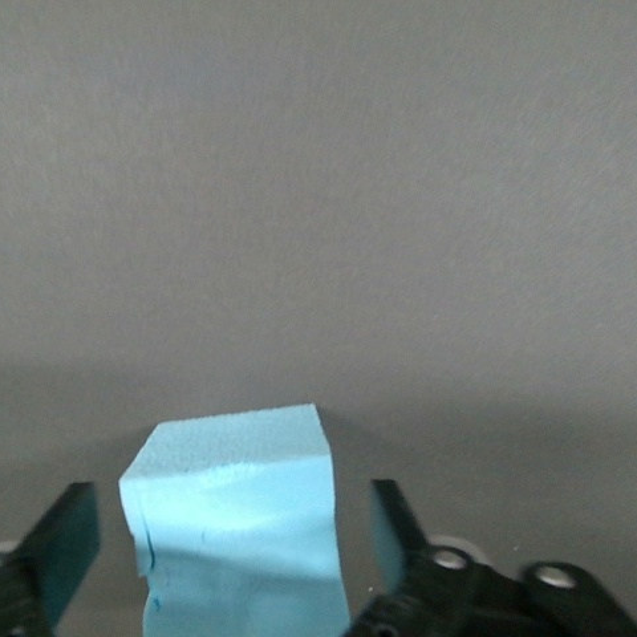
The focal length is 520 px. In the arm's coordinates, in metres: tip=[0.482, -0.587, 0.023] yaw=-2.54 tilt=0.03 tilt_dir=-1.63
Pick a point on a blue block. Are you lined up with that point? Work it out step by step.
Blue block: at (227, 494)
Where the gripper would land: (235, 518)
Error right in the picture ≈ -0.001 m
Error up in the picture ≈ 0.019 m
Picture right, in the arm's axes = (cos(yaw), sin(yaw)) = (cos(-2.54), sin(-2.54)) = (-0.824, -0.566)
Picture up, in the arm's axes = (-sin(yaw), cos(yaw)) = (0.566, -0.824)
Move = error right · picture right + error up · picture up = -0.001 · (-0.824, -0.566) + 0.019 · (0.566, -0.824) = (0.012, -0.015) m
Goal = tip + move = (0.482, -0.587) + (0.012, -0.015) = (0.494, -0.602) m
Distance to move = √(0.012² + (-0.015)²) = 0.019 m
Lined up (within 0.02 m)? 0.019 < 0.02, so yes
